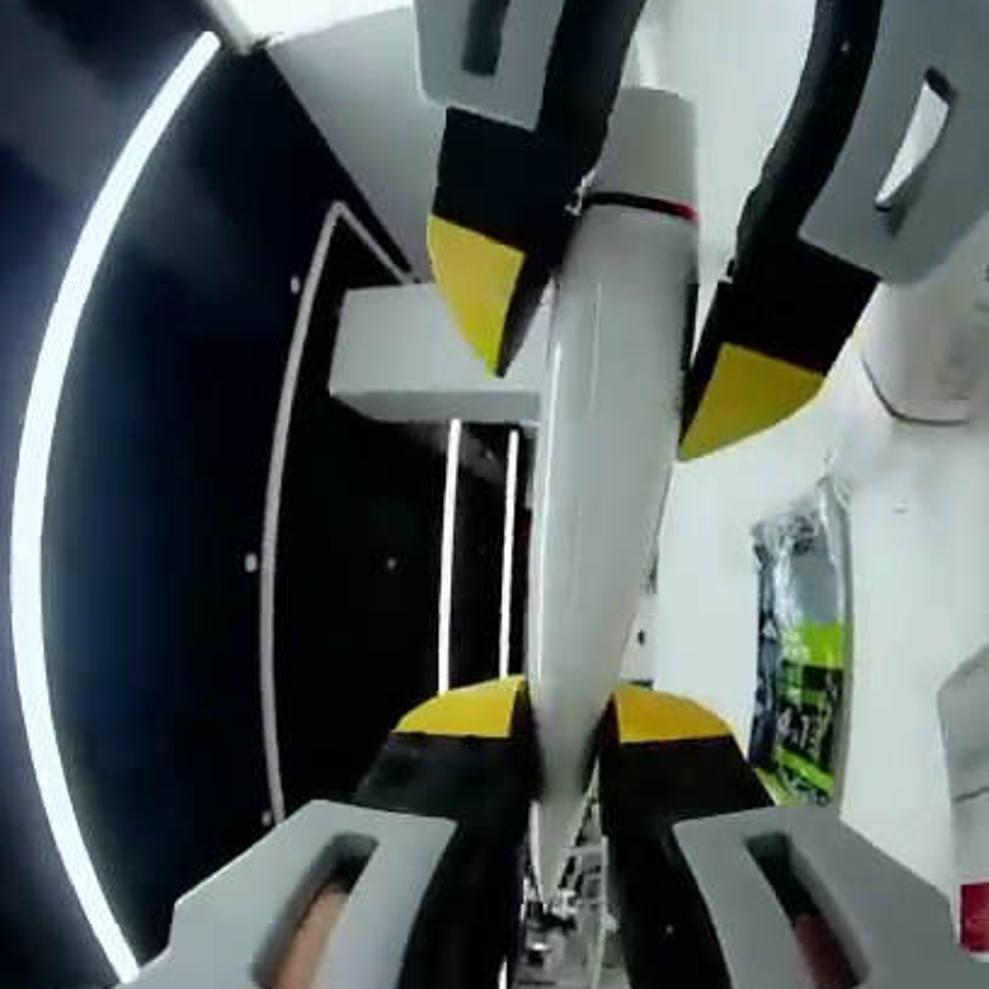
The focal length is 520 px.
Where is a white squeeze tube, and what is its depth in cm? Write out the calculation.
Position in the image: (624, 304)
Edge pixels: (535, 484), (663, 498)
Size in pixels = √((663 − 535)² + (498 − 484)²) = 129 px
True size ≈ 2.4 cm
Distance = focal length × true size ÷ size in pixels = 520 × 2.4 ÷ 129 = 9.7 cm
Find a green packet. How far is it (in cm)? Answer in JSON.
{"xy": [801, 546], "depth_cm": 23.1}
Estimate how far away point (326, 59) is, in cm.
186.0
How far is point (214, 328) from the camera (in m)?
2.072
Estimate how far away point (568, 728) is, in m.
0.093
